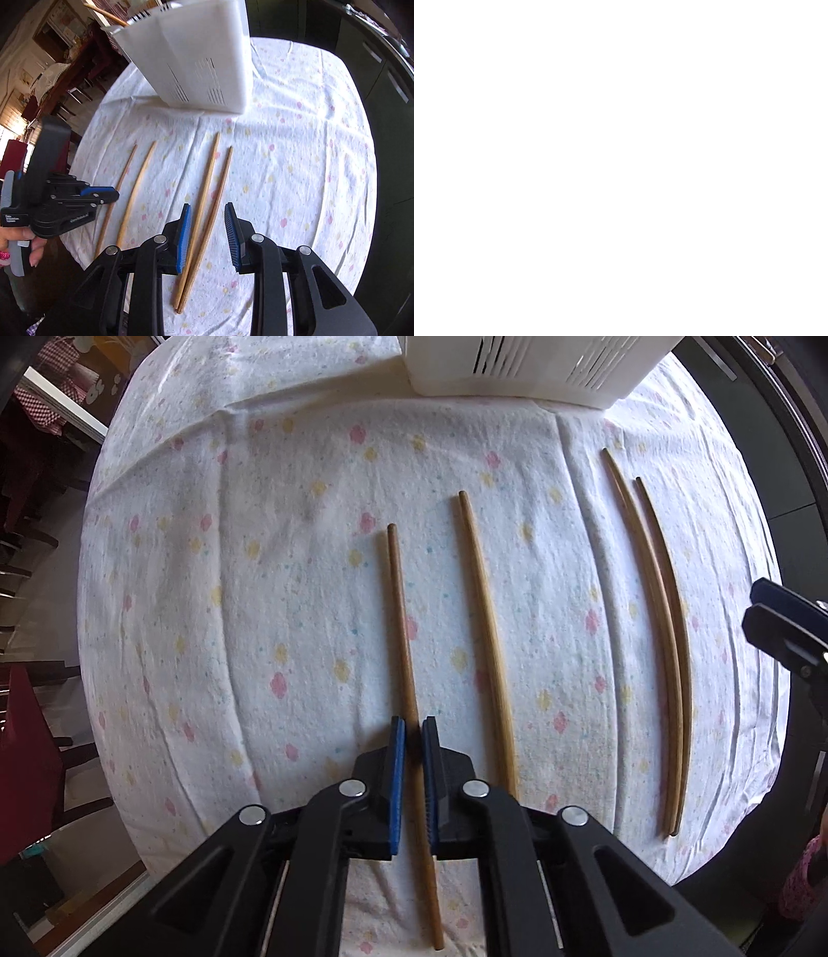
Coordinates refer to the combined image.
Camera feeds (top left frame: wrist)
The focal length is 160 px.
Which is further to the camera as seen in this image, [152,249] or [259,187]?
[259,187]

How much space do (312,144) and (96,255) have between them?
37.8cm

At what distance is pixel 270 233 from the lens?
0.510ft

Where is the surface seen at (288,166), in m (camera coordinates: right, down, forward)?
(0.100, -0.006, 0.173)

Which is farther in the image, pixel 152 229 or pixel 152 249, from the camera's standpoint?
pixel 152 229

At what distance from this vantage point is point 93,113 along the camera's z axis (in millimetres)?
1699

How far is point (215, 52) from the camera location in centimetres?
11.8

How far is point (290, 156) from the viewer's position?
0.576 feet

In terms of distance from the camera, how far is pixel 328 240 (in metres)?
0.131

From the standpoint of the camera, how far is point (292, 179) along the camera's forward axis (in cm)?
16.7

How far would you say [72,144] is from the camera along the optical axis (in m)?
1.560

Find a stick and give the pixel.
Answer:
(106, 12)

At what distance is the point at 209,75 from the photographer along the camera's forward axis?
0.153m

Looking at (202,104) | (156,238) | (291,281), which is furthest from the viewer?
(202,104)

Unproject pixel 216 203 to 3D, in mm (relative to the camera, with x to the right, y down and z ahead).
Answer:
(13, 38, 181)

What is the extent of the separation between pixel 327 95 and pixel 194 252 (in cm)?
30.7

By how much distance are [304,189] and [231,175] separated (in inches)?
3.53

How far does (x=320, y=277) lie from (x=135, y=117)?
12.81 inches
